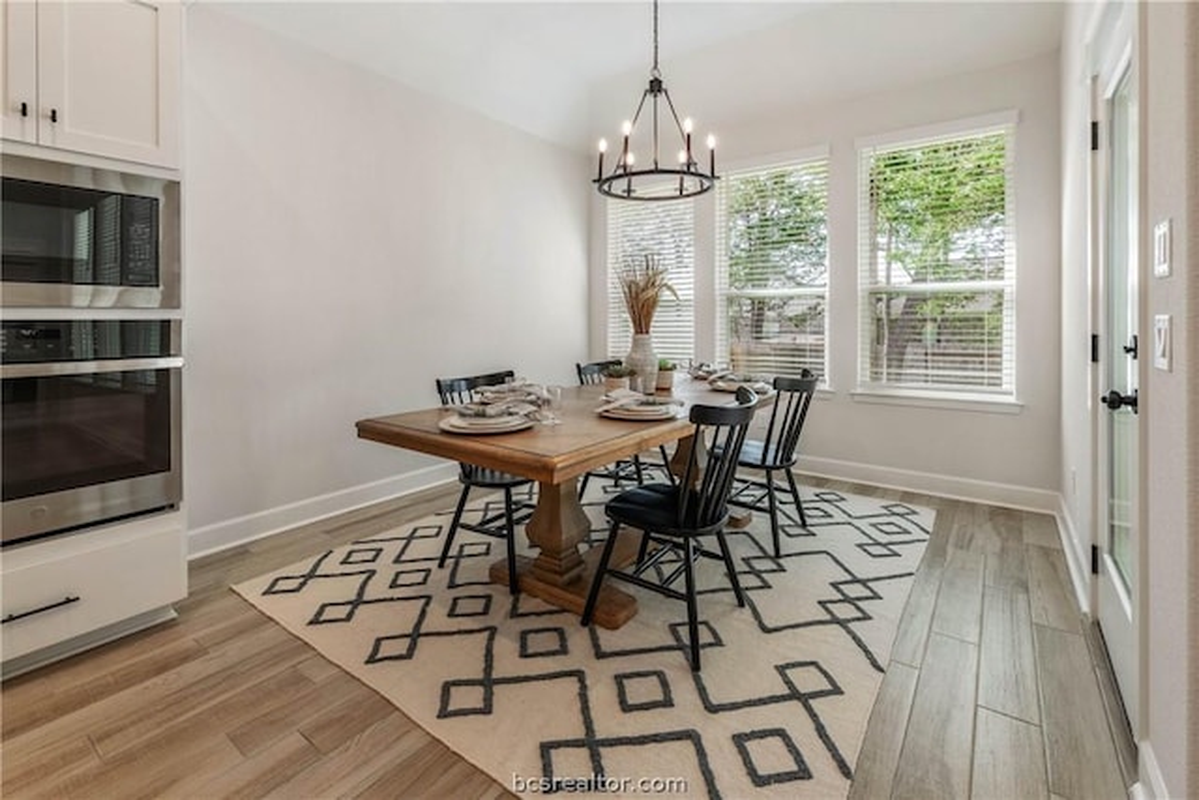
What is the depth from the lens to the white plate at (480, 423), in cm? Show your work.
Opposite edges: (438, 425), (533, 425)
Actual size across the line of sight ≈ 34.2 cm
Apparent size = 533 − 438 = 95 px
Focal length ≈ 590 px
Depth = focal length × actual size / apparent size = 590 × 34.2 / 95 = 212.4 cm
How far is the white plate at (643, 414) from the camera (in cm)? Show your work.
Opposite edges: (598, 414), (677, 412)
Actual size across the line of sight ≈ 31.5 cm
Apparent size = √((677 − 598)² + (414 − 412)²) = 79 px
Depth = focal length × actual size / apparent size = 590 × 31.5 / 79 = 235.3 cm
